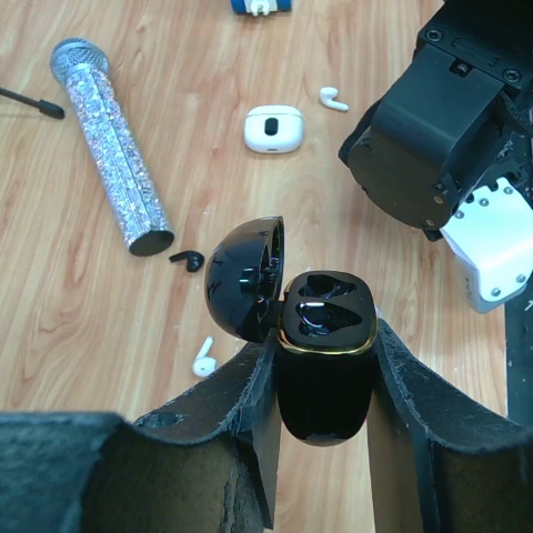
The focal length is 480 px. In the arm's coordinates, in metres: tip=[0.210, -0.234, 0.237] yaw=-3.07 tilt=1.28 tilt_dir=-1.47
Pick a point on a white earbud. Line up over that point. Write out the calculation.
White earbud: at (328, 93)
Spot straight below the gripper: (327, 327)
Error right in the image ~ -0.022 m
Error up in the image ~ 0.287 m
Image right, in the arm's axes = (cos(yaw), sin(yaw)) = (cos(-3.07), sin(-3.07)) = (-0.997, -0.072)
Image up, in the arm's axes = (-sin(yaw), cos(yaw)) = (0.072, -0.997)
Move = error right * image right + error up * image up = -0.022 * (-0.997, -0.072) + 0.287 * (0.072, -0.997) = (0.043, -0.285) m
New position = tip + move = (0.210, -0.234) + (0.043, -0.285) = (0.253, -0.519) m
Distance to move = sqrt(0.043**2 + (-0.285)**2) = 0.288 m
Already lined up (within 0.02 m)? 0.288 >= 0.02, so no
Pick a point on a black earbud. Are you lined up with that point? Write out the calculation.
Black earbud: at (193, 258)
Spot straight below the gripper: (327, 327)
Error right in the image ~ -0.131 m
Error up in the image ~ 0.120 m
Image right, in the arm's axes = (cos(yaw), sin(yaw)) = (cos(-3.07), sin(-3.07)) = (-0.997, -0.072)
Image up, in the arm's axes = (-sin(yaw), cos(yaw)) = (0.072, -0.997)
Move = error right * image right + error up * image up = -0.131 * (-0.997, -0.072) + 0.120 * (0.072, -0.997) = (0.139, -0.110) m
New position = tip + move = (0.210, -0.234) + (0.139, -0.110) = (0.349, -0.344) m
Distance to move = sqrt(0.139**2 + (-0.110)**2) = 0.177 m
Lined up (within 0.02 m)? 0.177 >= 0.02, so no
